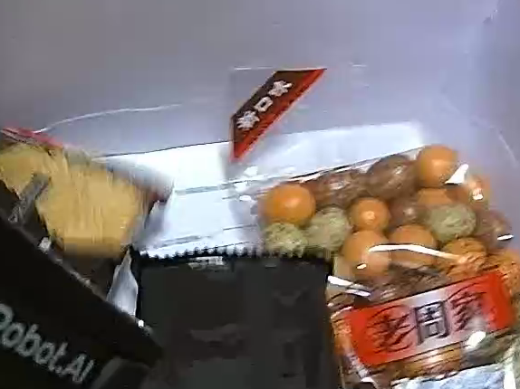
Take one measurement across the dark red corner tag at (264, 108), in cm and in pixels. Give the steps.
Physical span ≈ 3.8 cm
Edges: (231, 143), (302, 69)
Apparent span = √((302 - 231)² + (143 - 69)²) = 103 px
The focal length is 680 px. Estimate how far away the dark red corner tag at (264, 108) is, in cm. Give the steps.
Depth = focal length · physical span / apparent span = 680 · 3.8 / 103 = 25.1 cm
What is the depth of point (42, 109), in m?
0.218
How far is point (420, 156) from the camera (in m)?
0.243
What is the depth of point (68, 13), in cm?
18.4
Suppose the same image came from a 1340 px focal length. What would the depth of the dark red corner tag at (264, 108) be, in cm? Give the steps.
Depth = focal length · physical span / apparent span = 1340 · 3.8 / 103 = 49.4 cm
